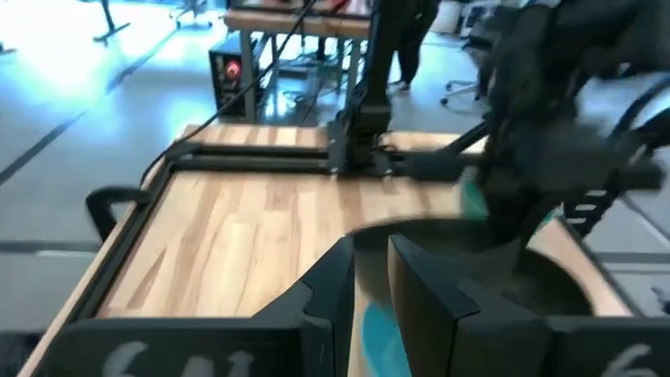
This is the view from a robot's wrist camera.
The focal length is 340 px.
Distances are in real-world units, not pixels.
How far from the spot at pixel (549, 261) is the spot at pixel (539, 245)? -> Around 13.9 cm
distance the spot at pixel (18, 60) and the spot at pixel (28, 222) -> Around 260.9 cm
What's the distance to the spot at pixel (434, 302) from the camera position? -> Around 6.6 cm
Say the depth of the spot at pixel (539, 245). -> Around 57.8 cm
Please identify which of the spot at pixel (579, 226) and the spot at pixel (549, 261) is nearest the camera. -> The spot at pixel (549, 261)
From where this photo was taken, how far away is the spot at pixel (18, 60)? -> Around 321.5 cm
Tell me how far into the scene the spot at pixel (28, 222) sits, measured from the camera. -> Around 164.8 cm
